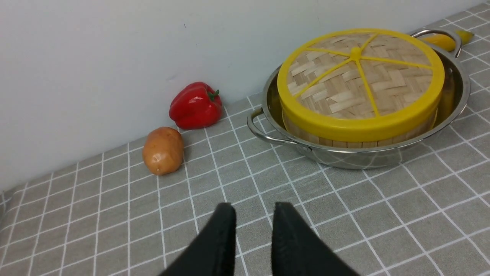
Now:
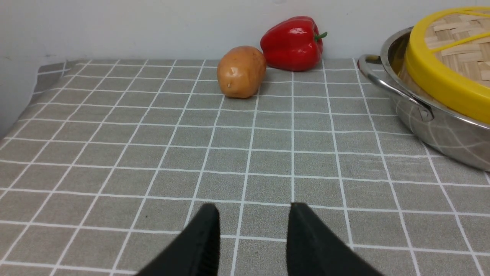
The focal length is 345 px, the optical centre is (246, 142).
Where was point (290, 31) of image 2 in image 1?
[190, 101]
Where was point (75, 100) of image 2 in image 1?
[31, 231]
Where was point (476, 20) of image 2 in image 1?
[318, 58]
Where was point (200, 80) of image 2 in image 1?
[131, 166]
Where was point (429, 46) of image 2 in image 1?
[292, 93]
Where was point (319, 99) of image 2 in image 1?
[233, 147]
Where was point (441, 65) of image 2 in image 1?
[303, 108]
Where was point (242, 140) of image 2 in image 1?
[186, 212]
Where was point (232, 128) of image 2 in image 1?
[175, 204]
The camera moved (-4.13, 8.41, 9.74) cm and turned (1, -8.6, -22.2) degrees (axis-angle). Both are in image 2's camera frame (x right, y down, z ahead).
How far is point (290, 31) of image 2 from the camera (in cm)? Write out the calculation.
Match in image 1: (190, 101)
Lens distortion: small
With the camera's turn undone = (190, 101) rotated by (-1, 8.6, 22.2) degrees = (259, 99)
Parallax in y = 99 - 31 = 68 px
Pixels from centre = 99 - 142 = -43 px
Depth = (focal length * move down - pixels from centre * move ahead) / parallax = (345 * 8.41 - (-43) * 9.74) / 68 = (2901.45 - (-418.82)) / 68 = 3320.27 / 68 = 48.8 cm
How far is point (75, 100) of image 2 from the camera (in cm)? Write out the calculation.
Match in image 1: (31, 231)
Lens distortion: small
With the camera's turn undone = (31, 231) rotated by (-1, 8.6, 22.2) degrees = (79, 158)
Parallax in y = 158 - 100 = 58 px
Pixels from centre = 158 - 142 = 16 px
Depth = (focal length * move down - pixels from centre * move ahead) / parallax = (345 * 8.41 - 16 * 9.74) / 58 = (2901.45 - 155.84) / 58 = 2745.61 / 58 = 47.3 cm
